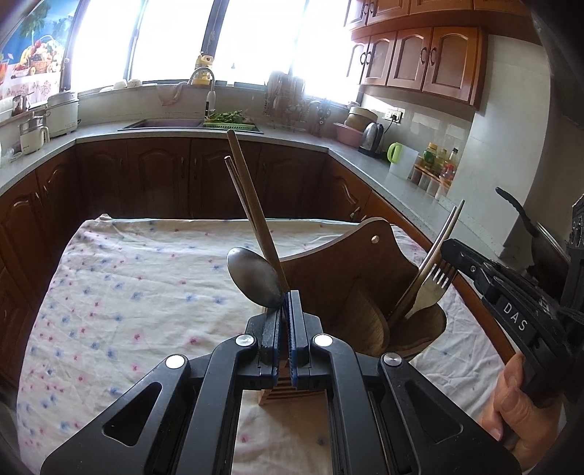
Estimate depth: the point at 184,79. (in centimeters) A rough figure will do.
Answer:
about 126 cm
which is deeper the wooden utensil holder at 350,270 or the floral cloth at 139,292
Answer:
the floral cloth
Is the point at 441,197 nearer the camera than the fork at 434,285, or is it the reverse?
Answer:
the fork at 434,285
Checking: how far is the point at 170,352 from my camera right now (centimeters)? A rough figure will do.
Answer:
about 21 cm
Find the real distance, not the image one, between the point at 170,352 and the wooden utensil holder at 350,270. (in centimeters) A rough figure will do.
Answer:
about 21 cm
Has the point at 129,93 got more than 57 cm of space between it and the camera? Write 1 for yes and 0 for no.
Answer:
1
